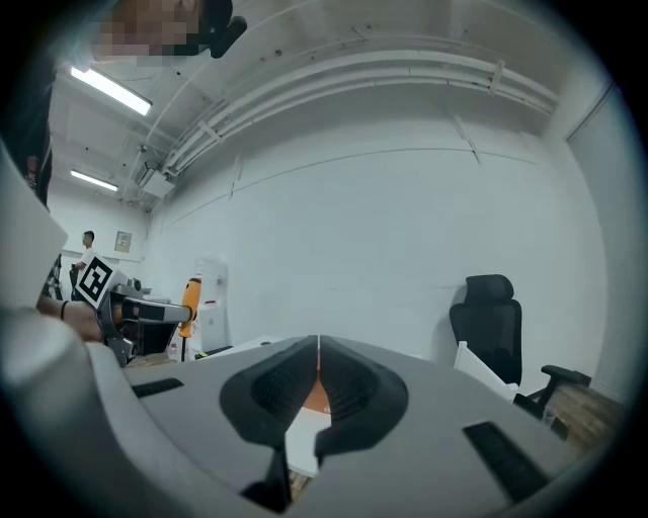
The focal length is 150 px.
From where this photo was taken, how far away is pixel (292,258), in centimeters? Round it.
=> Roughly 118 centimeters from the viewpoint.
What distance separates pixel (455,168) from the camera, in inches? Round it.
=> It's roughly 34 inches from the lens.
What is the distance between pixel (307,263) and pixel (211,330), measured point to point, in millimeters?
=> About 1151 millimeters apart.
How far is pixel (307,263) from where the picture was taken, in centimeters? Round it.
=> The depth is 113 centimeters.
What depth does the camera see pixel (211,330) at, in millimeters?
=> I'd say 1191 millimeters.
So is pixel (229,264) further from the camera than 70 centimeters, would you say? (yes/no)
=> yes
